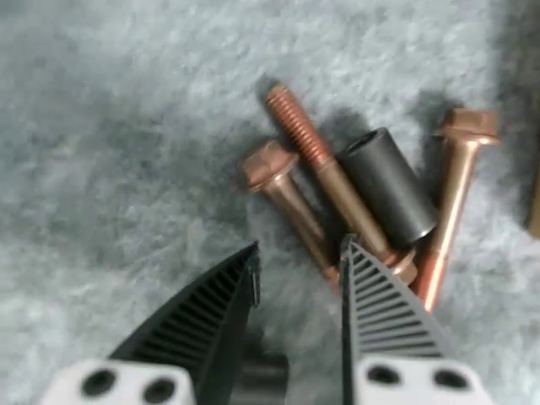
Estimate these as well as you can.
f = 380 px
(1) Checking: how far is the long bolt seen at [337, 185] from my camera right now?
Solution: 0.12 meters
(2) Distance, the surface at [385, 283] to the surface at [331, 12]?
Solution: 0.09 meters
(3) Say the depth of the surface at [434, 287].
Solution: 0.13 meters
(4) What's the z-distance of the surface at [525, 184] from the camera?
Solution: 0.14 meters
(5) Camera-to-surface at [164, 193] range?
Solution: 0.13 meters
